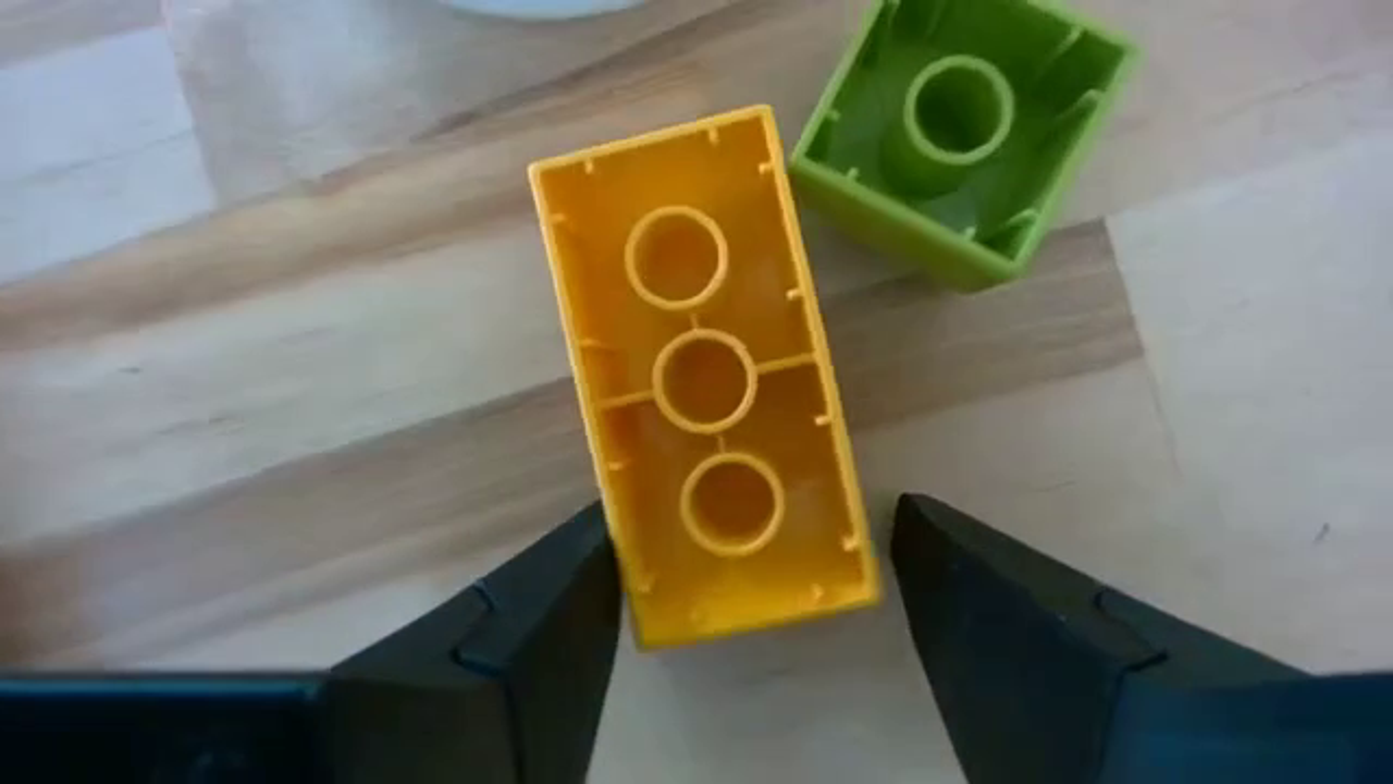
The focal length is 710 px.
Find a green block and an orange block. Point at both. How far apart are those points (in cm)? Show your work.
Green block: at (969, 94), depth ≈ 9.1 cm
Orange block: at (664, 205), depth ≈ 9.2 cm
Offset in the image plane ≈ 4.2 cm
Depth offset = 9.2 - 9.1 = 0.1 cm
Distance = sqrt(offset in the image plane^2 + depth offset^2) = sqrt(4.2^2 + 0.1^2) = 4.2 cm
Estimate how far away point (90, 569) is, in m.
0.12
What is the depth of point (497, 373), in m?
0.11
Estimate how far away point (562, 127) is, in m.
0.11
